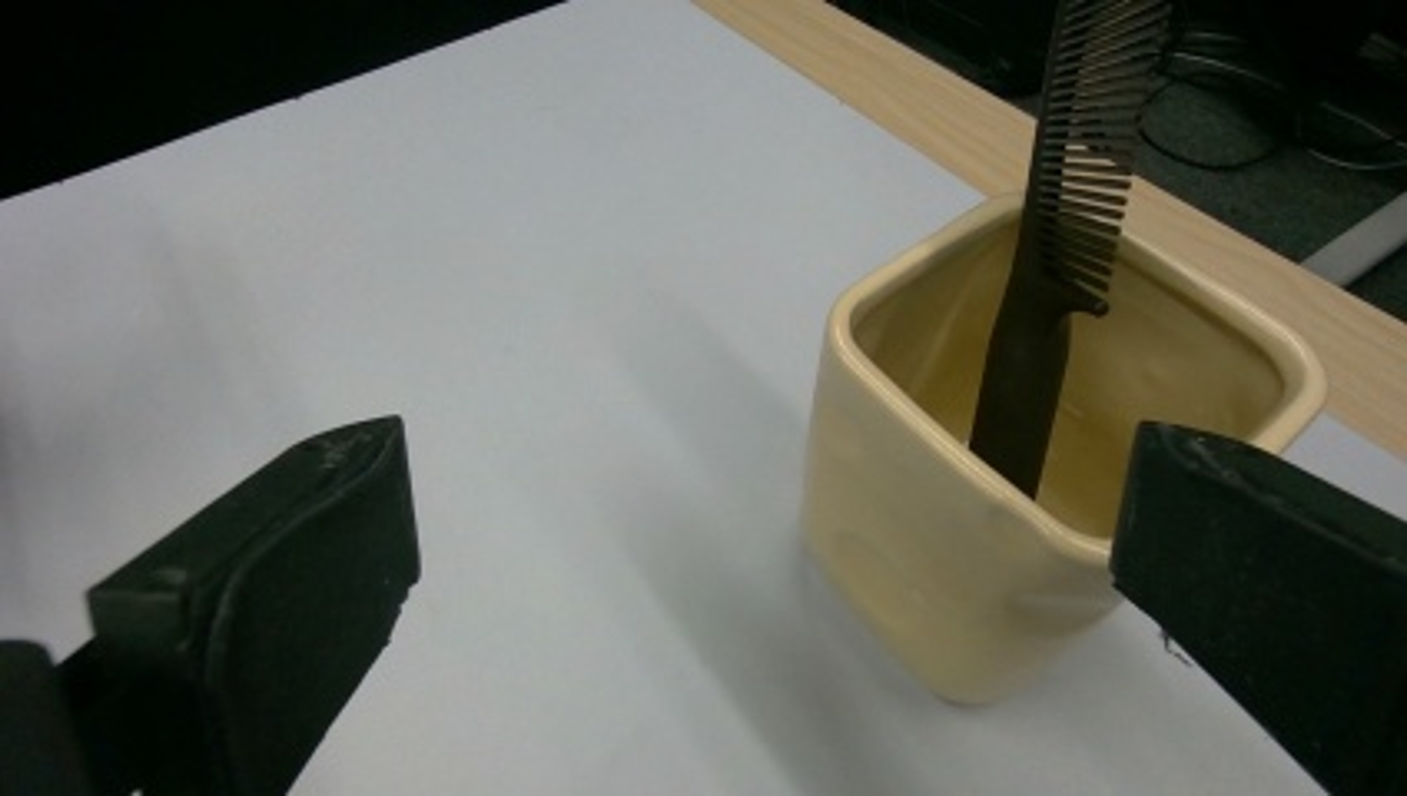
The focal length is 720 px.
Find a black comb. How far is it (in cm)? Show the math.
Location: (1070, 213)
Edge pixels: (1021, 230), (1111, 251)
Size in the image = sqrt((1111 - 1021)^2 + (251 - 230)^2) = 92 px
True size: about 1.9 cm
Depth = focal length * true size / size in the image = 720 * 1.9 / 92 = 14.9 cm
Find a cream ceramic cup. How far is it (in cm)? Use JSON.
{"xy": [997, 512], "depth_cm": 13.1}
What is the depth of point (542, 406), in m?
0.284
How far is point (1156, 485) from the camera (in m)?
0.082
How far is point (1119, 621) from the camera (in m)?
0.223
